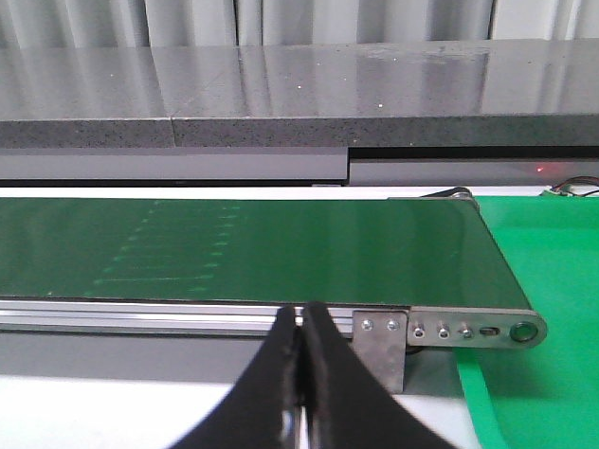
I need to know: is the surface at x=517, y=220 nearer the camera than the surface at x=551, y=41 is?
yes

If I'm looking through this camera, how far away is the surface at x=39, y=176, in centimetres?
63

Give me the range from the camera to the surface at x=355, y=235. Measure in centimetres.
37

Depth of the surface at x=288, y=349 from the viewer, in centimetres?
9

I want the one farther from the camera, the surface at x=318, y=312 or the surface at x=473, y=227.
surface at x=473, y=227

